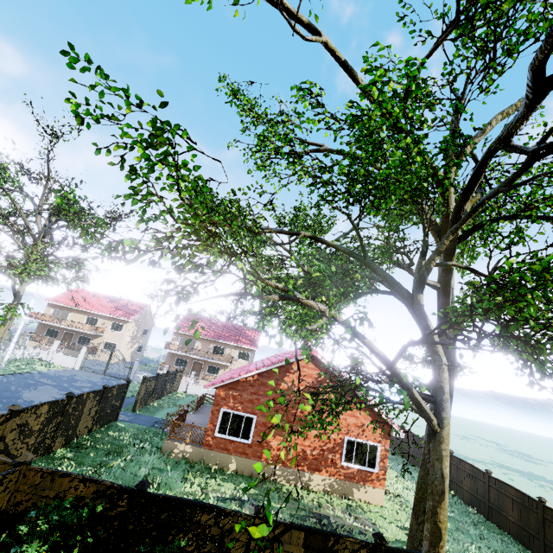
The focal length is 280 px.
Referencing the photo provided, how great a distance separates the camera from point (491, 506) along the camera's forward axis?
15734mm

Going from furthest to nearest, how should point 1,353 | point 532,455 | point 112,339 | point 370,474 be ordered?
point 532,455
point 112,339
point 1,353
point 370,474

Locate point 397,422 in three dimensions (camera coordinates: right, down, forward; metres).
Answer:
(20.80, 25.09, 47.38)

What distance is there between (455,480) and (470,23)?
25171mm

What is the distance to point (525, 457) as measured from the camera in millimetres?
41969

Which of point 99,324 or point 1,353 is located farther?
point 99,324

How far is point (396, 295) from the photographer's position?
27.1 feet

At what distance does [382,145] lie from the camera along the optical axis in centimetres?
953

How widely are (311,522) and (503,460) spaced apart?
39293mm

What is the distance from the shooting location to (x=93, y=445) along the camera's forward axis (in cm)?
1375

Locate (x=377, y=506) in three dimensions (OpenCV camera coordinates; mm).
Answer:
(5233, 11972, 14375)

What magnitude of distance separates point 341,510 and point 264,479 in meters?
14.0

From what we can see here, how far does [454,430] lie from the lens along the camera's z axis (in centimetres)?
5441

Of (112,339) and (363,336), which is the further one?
(112,339)

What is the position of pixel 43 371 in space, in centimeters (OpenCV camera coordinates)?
(-2292, 940, 2722)

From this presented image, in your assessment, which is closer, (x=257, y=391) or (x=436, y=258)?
(x=436, y=258)

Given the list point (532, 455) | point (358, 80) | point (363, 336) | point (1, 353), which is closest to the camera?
point (363, 336)

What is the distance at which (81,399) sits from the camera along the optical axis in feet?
45.3

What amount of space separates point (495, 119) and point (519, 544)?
20.4 meters

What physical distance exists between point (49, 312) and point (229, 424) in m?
42.9

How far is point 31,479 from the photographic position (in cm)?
686

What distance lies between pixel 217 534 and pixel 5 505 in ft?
16.7

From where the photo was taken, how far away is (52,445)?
12305 millimetres
